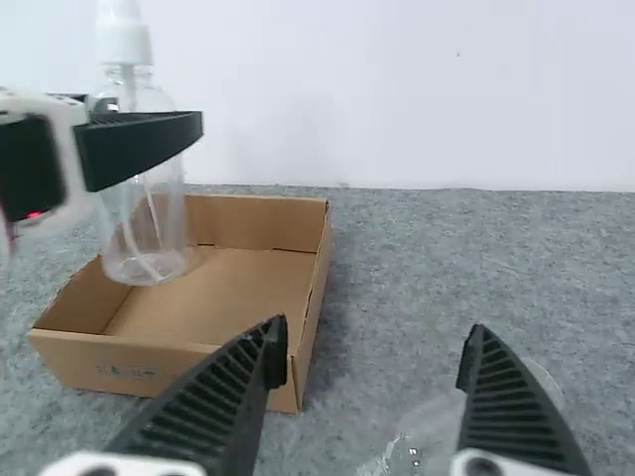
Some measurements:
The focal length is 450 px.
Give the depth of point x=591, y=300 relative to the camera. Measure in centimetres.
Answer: 39.9 centimetres.
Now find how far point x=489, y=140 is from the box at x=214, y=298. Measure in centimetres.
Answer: 37.7 centimetres.
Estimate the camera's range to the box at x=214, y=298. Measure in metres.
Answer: 0.419 metres.
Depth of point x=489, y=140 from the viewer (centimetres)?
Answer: 55.0 centimetres.
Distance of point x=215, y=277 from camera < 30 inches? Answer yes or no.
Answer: Yes.
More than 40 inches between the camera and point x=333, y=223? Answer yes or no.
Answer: No.
